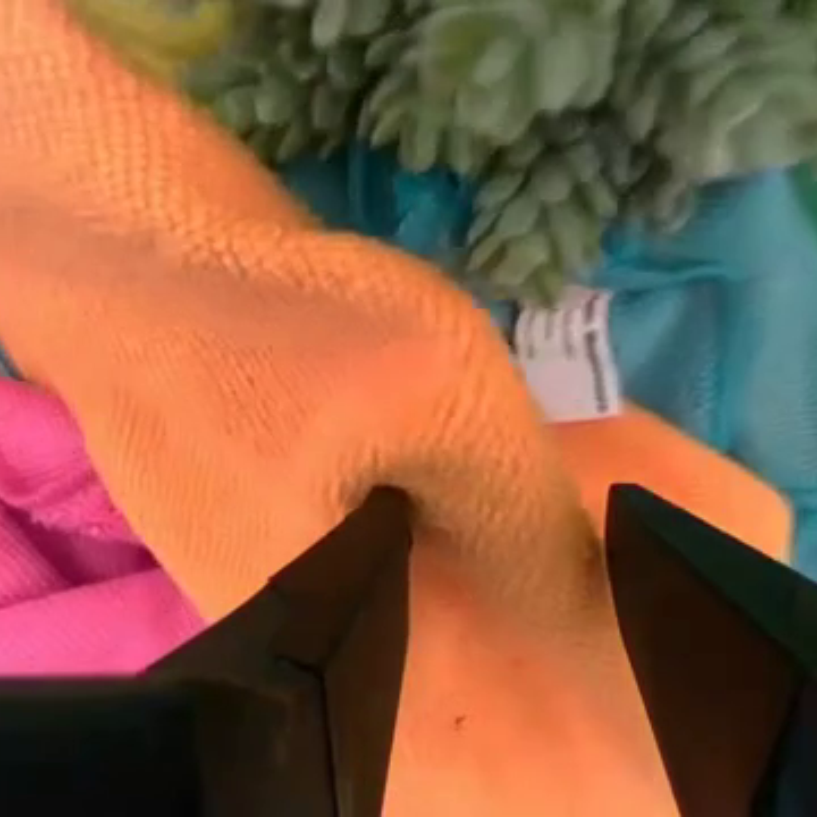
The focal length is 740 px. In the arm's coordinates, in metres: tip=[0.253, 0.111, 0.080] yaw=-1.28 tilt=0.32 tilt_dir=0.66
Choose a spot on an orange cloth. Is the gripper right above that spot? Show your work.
Orange cloth: pixel (278, 371)
Where the gripper would land: (504, 531)
Offset right in the image ≈ -0.033 m
Offset up in the image ≈ 0.023 m
Image right, in the arm's axes = (cos(yaw), sin(yaw)) = (cos(-1.28), sin(-1.28)) = (0.287, -0.958)
Image up, in the arm's axes = (-sin(yaw), cos(yaw)) = (0.958, 0.287)
Move = offset right * image right + offset up * image up = -0.033 * (0.287, -0.958) + 0.023 * (0.958, 0.287) = (0.013, 0.038) m
Goal = tip + move = (0.253, 0.111) + (0.013, 0.038) = (0.266, 0.149) m
Length of the move = sqrt(0.013^2 + 0.038^2) = 0.040 m
Lined up (within 0.02 m)? 0.040 >= 0.02, so no
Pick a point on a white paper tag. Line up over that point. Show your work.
White paper tag: pixel (559, 339)
Where the gripper would land: (504, 531)
Offset right in the image ≈ 0.009 m
Offset up in the image ≈ 0.029 m
Image right, in the arm's axes = (cos(yaw), sin(yaw)) = (cos(-1.28), sin(-1.28)) = (0.287, -0.958)
Image up, in the arm's axes = (-sin(yaw), cos(yaw)) = (0.958, 0.287)
Move = offset right * image right + offset up * image up = 0.009 * (0.287, -0.958) + 0.029 * (0.958, 0.287) = (0.030, 0.000) m
Goal = tip + move = (0.253, 0.111) + (0.030, 0.000) = (0.283, 0.111) m
Length of the move = sqrt(0.030^2 + 0.000^2) = 0.030 m
Lined up before the move (within 0.02 m)? 0.030 >= 0.02, so no
